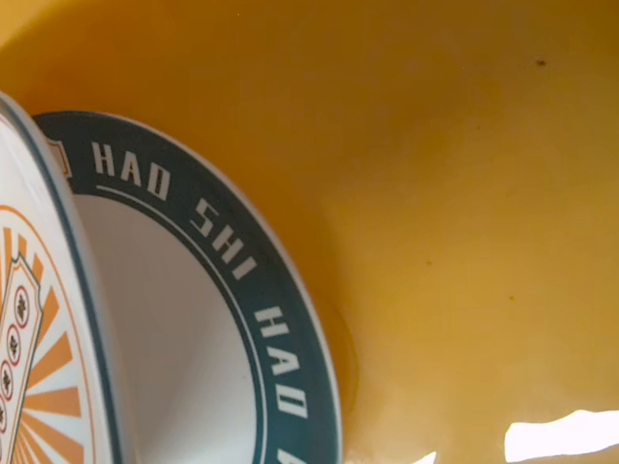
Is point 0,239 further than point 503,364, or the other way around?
point 503,364

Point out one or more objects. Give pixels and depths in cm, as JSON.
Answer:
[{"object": "green-rimmed plate", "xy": [274, 352], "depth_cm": 14.9}]

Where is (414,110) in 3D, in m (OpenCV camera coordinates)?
(0.024, -0.030, 0.157)

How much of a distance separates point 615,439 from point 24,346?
0.493ft

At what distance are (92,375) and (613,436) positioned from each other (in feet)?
0.431

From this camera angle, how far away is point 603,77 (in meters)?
0.147

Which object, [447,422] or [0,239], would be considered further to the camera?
[447,422]

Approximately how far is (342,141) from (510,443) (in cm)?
8.6

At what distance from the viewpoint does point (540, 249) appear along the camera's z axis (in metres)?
0.155

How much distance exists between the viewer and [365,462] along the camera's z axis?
17.1 centimetres

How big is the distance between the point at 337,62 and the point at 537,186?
0.186 ft

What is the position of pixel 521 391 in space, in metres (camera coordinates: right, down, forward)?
(0.050, 0.039, 0.160)

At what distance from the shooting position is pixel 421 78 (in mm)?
156

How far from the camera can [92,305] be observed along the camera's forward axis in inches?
3.18

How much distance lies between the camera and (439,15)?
0.153 metres

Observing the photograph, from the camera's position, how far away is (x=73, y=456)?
0.392 feet

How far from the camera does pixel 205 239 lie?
0.153 metres
